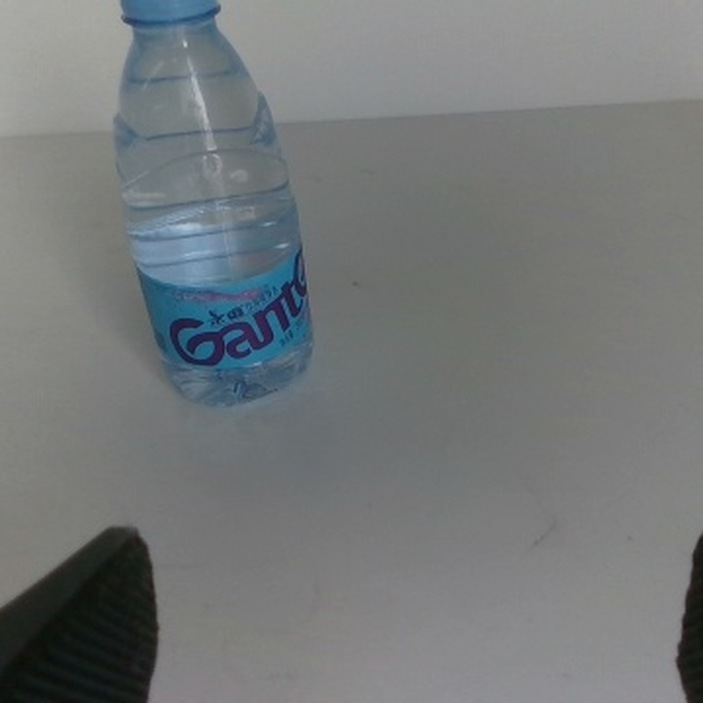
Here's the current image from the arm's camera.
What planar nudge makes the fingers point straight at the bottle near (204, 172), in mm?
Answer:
Left: 67 mm, up: 24 mm
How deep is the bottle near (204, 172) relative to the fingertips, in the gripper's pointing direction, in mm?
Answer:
~216 mm
